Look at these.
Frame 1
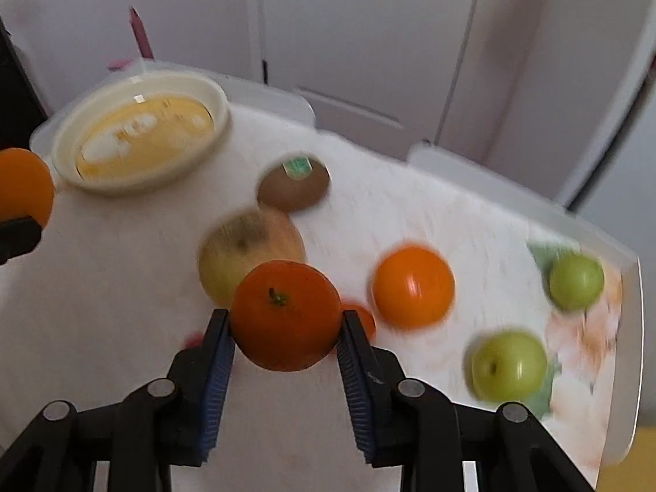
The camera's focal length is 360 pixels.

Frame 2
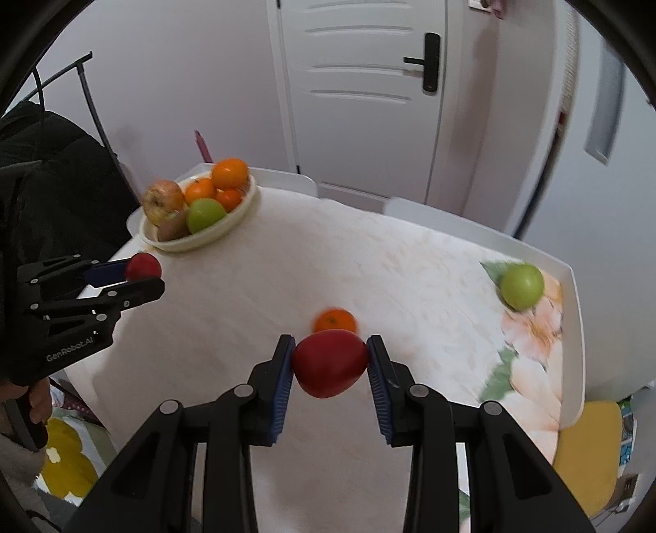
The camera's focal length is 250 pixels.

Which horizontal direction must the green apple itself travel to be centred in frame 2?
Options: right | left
right
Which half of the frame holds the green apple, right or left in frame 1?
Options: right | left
right
